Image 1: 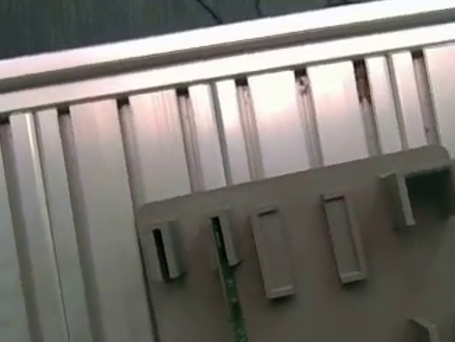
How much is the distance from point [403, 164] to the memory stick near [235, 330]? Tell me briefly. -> Approximately 0.149m.
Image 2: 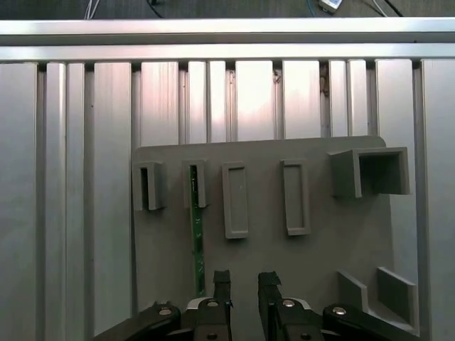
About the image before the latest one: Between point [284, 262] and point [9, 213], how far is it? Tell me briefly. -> About 0.184m.
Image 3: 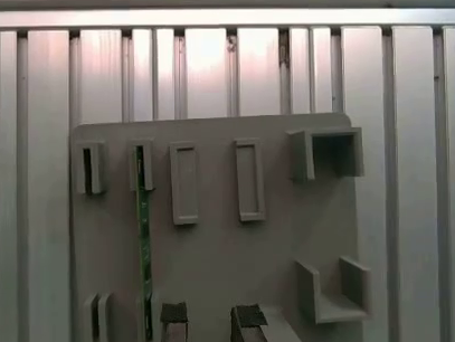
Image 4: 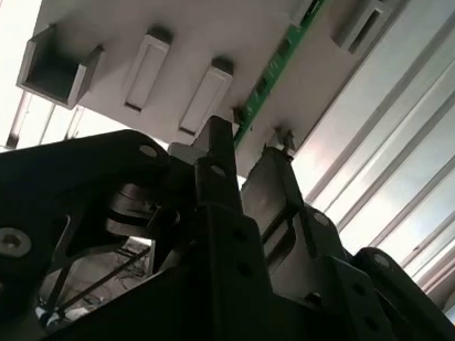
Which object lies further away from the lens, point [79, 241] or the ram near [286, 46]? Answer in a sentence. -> The ram near [286, 46], it's more distant.
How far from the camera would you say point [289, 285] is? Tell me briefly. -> Close to 0.112m.
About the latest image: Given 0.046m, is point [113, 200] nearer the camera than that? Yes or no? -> No
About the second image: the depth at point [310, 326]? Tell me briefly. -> Maybe 0.094m.
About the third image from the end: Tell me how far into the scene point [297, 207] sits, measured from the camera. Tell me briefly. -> About 0.216m.
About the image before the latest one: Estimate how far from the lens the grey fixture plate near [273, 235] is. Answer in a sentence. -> I'd say 0.331m.
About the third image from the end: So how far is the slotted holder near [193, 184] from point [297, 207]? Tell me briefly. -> About 0.081m apart.
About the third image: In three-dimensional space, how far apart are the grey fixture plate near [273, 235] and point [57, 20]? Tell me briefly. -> Just about 0.228m.
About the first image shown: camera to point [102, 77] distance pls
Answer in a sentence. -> It's roughly 0.387m from the lens.
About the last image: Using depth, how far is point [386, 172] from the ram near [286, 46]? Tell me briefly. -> About 0.144m, straight-line.
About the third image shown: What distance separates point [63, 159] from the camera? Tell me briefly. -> Around 0.322m.
